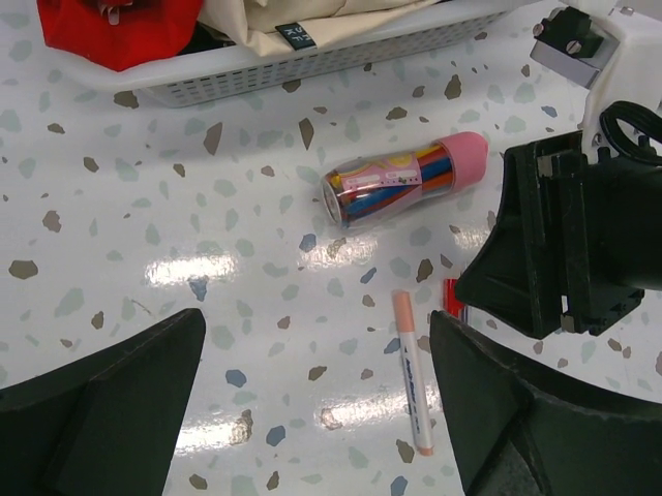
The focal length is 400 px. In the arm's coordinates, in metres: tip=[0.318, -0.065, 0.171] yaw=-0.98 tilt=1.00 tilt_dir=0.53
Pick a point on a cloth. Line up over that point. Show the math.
Cloth: pixel (249, 21)
Where the gripper would land: (302, 316)
Gap right in the picture ≈ -0.033 m
Gap up in the picture ≈ 0.150 m
Picture right, in the arm's axes = (cos(yaw), sin(yaw)) = (cos(-0.98), sin(-0.98)) = (0.557, -0.830)
Picture up, in the arm's axes = (-sin(yaw), cos(yaw)) = (0.830, 0.557)
Move = gap right × picture right + gap up × picture up = -0.033 × (0.557, -0.830) + 0.150 × (0.830, 0.557) = (0.106, 0.111) m
New position = tip + move = (0.318, -0.065) + (0.106, 0.111) = (0.424, 0.046) m
Length of the move = √(0.106² + 0.111²) = 0.153 m
Already lined up (within 0.02 m)? 0.153 ≥ 0.02, so no
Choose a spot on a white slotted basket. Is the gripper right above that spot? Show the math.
White slotted basket: pixel (231, 67)
Where the gripper would land: (302, 316)
Gap right in the picture ≈ -0.045 m
Gap up in the picture ≈ 0.135 m
Picture right, in the arm's axes = (cos(yaw), sin(yaw)) = (cos(-0.98), sin(-0.98)) = (0.557, -0.830)
Picture up, in the arm's axes = (-sin(yaw), cos(yaw)) = (0.830, 0.557)
Move = gap right × picture right + gap up × picture up = -0.045 × (0.557, -0.830) + 0.135 × (0.830, 0.557) = (0.087, 0.113) m
New position = tip + move = (0.318, -0.065) + (0.087, 0.113) = (0.405, 0.048) m
Length of the move = √(0.087² + 0.113²) = 0.143 m
Lined up (within 0.02 m)? 0.143 ≥ 0.02, so no
